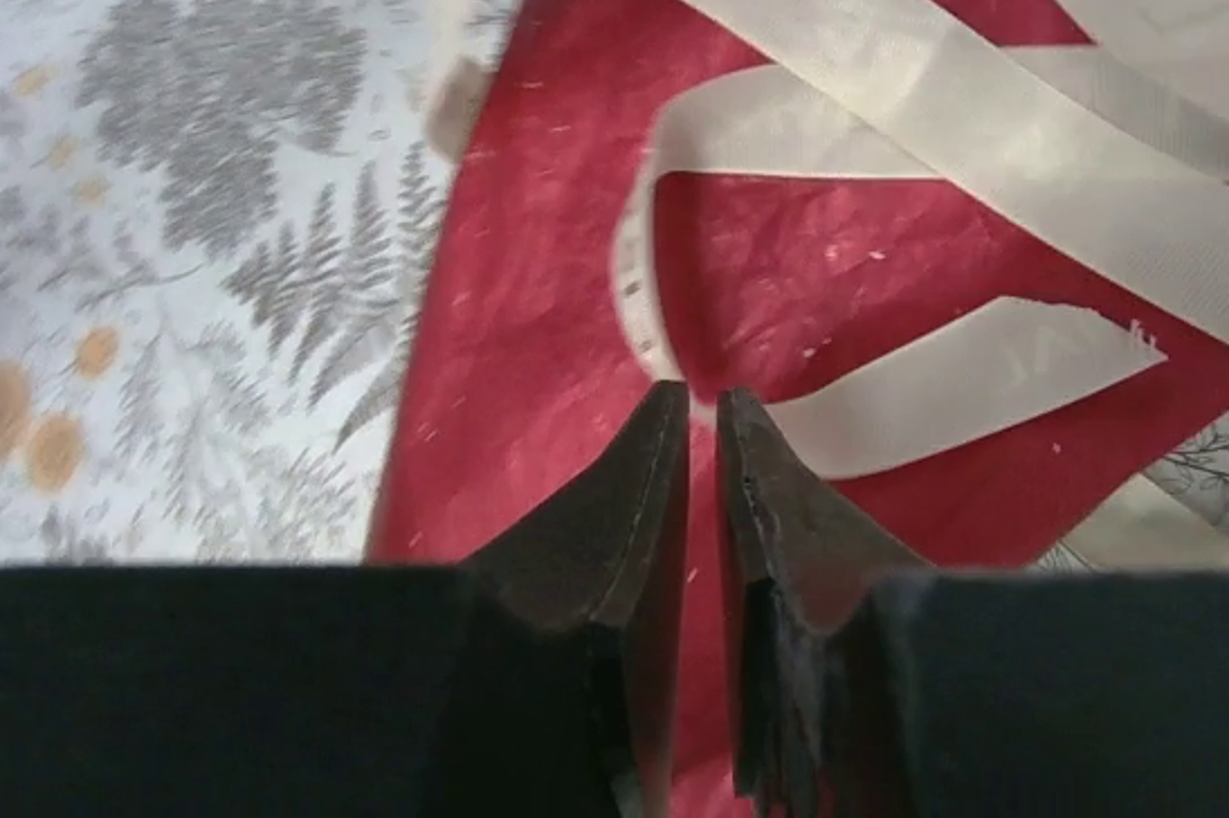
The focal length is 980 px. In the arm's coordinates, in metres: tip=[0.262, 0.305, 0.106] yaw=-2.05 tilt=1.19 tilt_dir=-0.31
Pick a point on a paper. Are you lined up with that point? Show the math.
Paper: pixel (711, 126)
Spot straight below the gripper: (866, 467)
Error right in the image ≈ -0.012 m
Error up in the image ≈ 0.065 m
Image right, in the arm's axes = (cos(yaw), sin(yaw)) = (cos(-2.05), sin(-2.05)) = (-0.461, -0.887)
Image up, in the arm's axes = (-sin(yaw), cos(yaw)) = (0.887, -0.461)
Move = error right × image right + error up × image up = -0.012 × (-0.461, -0.887) + 0.065 × (0.887, -0.461) = (0.063, -0.019) m
Goal = tip + move = (0.262, 0.305) + (0.063, -0.019) = (0.325, 0.286) m
Length of the move = √(0.063² + (-0.019)²) = 0.066 m
Lined up (within 0.02 m)? 0.066 ≥ 0.02, so no
